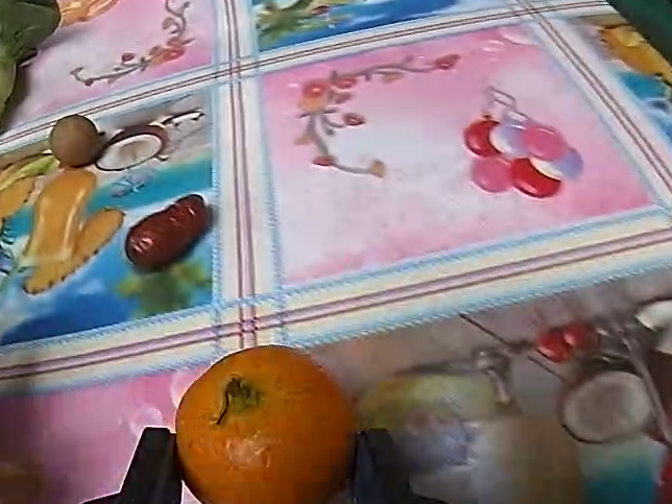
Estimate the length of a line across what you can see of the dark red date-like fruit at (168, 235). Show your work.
Real span ≈ 3.3 cm
Edges: (128, 258), (212, 211)
Span in the image = √((212 − 128)² + (258 − 211)²) = 96 px
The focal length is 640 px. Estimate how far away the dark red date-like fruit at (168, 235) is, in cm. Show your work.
Depth = focal length × real span ÷ span in the image = 640 × 3.3 ÷ 96 = 22.0 cm
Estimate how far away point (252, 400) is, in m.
0.108
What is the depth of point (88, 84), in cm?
32.1
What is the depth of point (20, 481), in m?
0.171
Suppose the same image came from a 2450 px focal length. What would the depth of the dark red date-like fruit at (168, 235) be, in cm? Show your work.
Depth = focal length × real span ÷ span in the image = 2450 × 3.3 ÷ 96 = 84.2 cm
